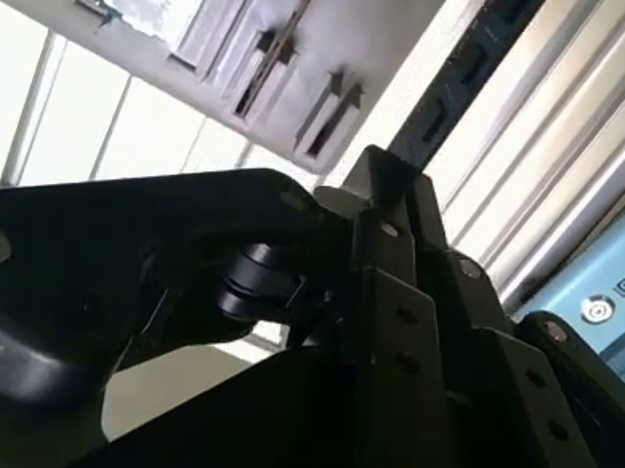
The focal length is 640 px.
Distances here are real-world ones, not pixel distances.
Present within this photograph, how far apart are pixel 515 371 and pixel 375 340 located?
21 millimetres

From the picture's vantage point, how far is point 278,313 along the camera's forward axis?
0.365 feet

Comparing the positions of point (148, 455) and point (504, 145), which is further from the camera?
point (504, 145)

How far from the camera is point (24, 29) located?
0.968 ft

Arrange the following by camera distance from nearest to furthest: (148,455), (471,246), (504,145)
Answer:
(148,455) < (504,145) < (471,246)

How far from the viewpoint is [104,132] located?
1.045 feet

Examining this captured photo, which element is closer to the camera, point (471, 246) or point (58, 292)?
point (58, 292)

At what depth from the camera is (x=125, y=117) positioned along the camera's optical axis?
31.3 cm

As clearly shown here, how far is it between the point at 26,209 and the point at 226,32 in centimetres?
20.4

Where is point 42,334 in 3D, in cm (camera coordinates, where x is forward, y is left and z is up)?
(7.0, 2.9, -1.1)

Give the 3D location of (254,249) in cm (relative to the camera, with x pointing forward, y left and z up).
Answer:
(10.7, 0.9, -0.2)

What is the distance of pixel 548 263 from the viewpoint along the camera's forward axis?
33.5 centimetres

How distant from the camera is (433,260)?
12.3 centimetres

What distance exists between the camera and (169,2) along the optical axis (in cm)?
26.4

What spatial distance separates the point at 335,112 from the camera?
276 millimetres

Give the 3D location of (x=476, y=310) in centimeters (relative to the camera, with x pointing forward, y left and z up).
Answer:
(10.8, -2.8, -1.3)

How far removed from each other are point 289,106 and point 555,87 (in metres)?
0.12

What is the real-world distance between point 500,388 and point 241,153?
0.813 feet

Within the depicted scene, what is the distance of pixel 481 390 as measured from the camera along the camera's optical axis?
9.1 centimetres

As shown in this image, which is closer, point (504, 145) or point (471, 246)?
point (504, 145)

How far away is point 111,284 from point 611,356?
0.31 meters

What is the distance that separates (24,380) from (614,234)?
0.924 ft

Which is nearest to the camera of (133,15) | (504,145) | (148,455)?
(148,455)
